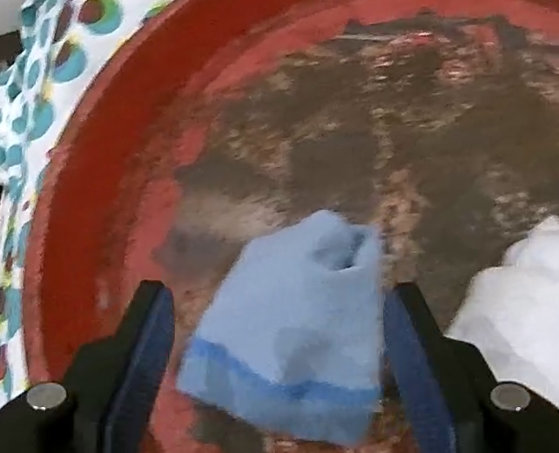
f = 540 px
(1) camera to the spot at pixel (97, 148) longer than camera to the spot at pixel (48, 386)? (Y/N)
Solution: Y.
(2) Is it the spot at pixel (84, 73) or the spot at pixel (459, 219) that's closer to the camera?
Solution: The spot at pixel (459, 219).
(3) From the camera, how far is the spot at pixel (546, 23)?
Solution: 23.3 centimetres.
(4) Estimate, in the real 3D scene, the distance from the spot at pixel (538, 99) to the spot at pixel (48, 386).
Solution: 22.5 centimetres.
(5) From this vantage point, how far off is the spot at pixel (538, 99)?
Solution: 21.9 centimetres.
